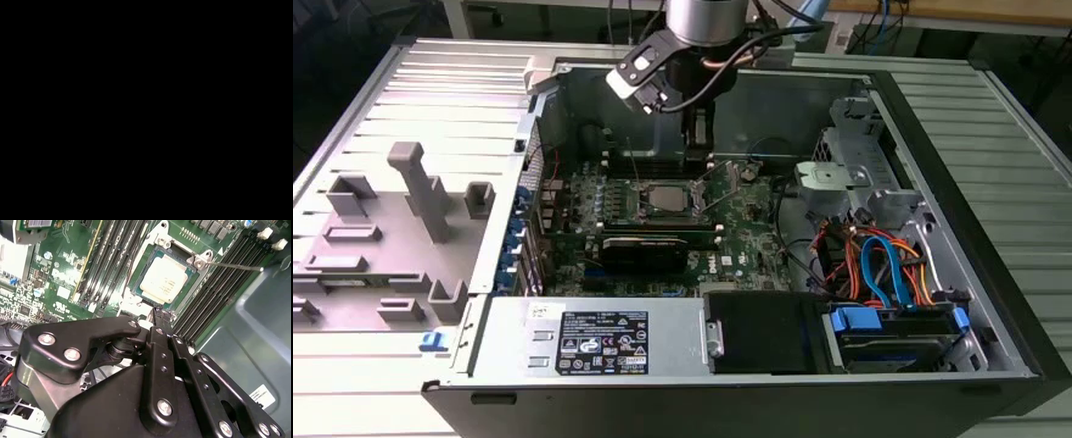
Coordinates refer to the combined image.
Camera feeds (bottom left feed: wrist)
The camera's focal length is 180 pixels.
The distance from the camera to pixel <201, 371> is 9.9 cm.
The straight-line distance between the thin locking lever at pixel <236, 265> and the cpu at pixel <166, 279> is 7.1 cm.
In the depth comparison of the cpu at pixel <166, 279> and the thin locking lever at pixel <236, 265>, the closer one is the thin locking lever.
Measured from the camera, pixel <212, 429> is 6.5 cm away.
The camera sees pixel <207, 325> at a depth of 23.1 cm.
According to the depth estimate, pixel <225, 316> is 22.3 cm from the camera.
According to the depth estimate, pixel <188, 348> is 23.4 cm from the camera.
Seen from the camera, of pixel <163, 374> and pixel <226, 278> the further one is pixel <226, 278>.
